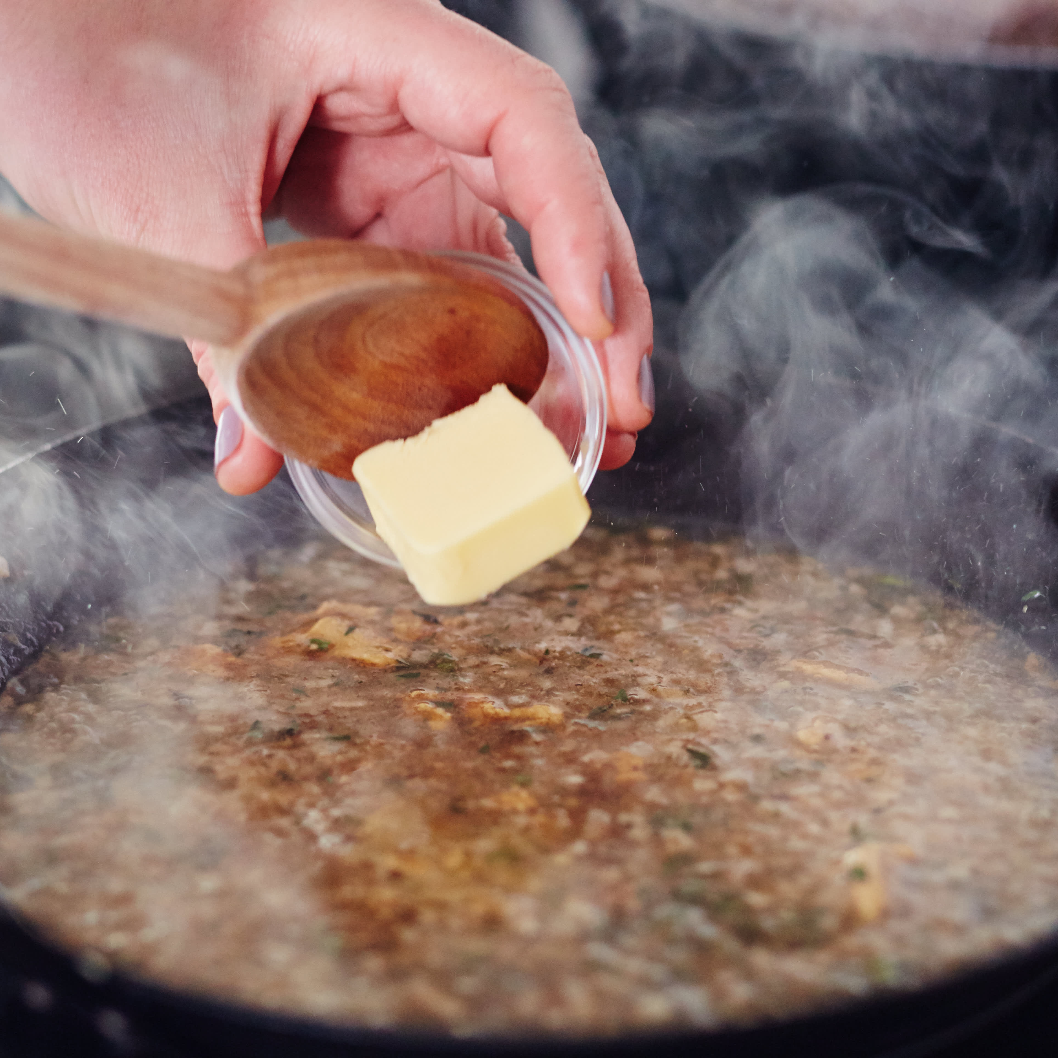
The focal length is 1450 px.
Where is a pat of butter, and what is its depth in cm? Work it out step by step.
Location: (473, 498)
Opposite edges: (376, 525), (571, 470)
Size in the image = √((571 - 376)² + (525 - 470)²) = 203 px
Real size ≈ 4.4 cm
Distance from the camera = focal length × real size / size in the image = 1450 × 4.4 / 203 = 31.4 cm
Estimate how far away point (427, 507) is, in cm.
30.9
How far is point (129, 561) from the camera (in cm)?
39.9
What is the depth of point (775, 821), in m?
0.303
